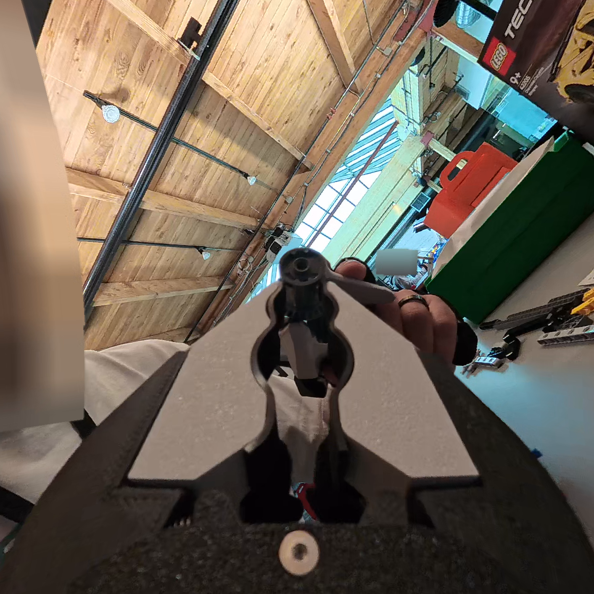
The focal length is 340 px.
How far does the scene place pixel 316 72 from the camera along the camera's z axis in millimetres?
4552

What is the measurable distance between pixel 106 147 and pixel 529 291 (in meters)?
3.455

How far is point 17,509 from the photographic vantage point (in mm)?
240

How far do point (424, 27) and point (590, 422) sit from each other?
626.5cm

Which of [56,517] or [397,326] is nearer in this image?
[56,517]

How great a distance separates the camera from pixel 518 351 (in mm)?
331

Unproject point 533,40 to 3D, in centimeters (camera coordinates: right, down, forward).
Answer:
(28.4, -30.3, 42.1)

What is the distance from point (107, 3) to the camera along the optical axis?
2406 mm

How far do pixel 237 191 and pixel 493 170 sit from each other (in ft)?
13.313

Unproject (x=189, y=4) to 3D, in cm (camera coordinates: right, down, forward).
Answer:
(-80.7, -219.3, 277.6)

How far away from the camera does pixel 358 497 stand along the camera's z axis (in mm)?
233

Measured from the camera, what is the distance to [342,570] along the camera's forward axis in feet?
0.147

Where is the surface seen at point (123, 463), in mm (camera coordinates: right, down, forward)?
(-34, 33, 65)

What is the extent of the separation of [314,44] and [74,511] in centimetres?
507.7

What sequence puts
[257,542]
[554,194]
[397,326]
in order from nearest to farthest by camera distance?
[257,542] < [397,326] < [554,194]

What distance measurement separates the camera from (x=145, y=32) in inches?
95.55

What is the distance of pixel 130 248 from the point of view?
4.065 meters

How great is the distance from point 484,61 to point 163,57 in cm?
315.9

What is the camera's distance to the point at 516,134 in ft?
16.595

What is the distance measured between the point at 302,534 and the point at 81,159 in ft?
11.700

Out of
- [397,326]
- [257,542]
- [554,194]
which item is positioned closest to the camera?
[257,542]

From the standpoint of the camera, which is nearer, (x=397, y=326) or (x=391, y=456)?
(x=391, y=456)
